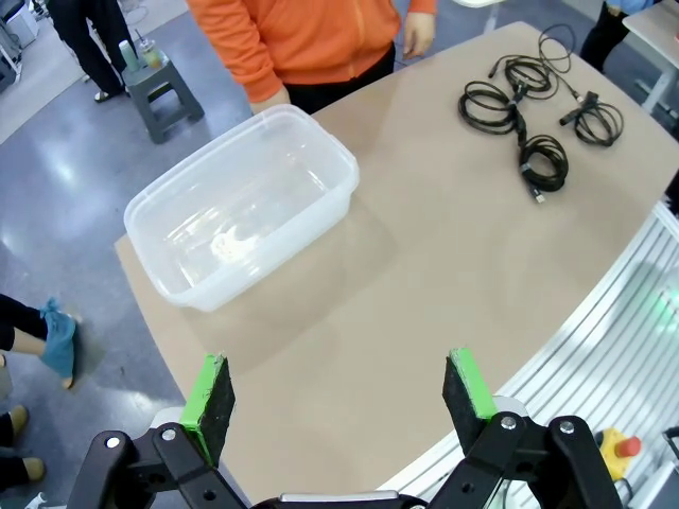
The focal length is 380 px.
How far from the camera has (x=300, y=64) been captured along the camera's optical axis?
2.338 ft

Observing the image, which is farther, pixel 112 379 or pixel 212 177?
pixel 112 379

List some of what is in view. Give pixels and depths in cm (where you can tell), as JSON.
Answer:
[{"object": "cables", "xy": [521, 123]}, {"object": "bin", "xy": [245, 206], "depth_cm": 64.1}]

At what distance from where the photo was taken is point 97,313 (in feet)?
5.061

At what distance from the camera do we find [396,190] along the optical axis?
64.7 cm

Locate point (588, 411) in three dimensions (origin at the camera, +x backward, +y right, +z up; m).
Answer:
(-0.592, 0.481, -0.290)

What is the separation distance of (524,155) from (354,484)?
2.018 feet

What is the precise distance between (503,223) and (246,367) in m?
0.472

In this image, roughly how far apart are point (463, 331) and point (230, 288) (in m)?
0.344

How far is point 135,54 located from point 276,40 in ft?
4.704

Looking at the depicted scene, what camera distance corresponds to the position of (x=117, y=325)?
59.56 inches

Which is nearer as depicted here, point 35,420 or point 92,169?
point 35,420

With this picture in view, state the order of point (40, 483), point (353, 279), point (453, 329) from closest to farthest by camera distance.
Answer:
point (453, 329) → point (353, 279) → point (40, 483)

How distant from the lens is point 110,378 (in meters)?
1.408

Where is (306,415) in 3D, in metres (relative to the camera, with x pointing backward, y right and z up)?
(-0.504, -0.045, -0.213)

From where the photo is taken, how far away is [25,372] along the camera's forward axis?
1421mm

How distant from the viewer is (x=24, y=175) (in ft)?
6.581

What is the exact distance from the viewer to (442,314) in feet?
1.807
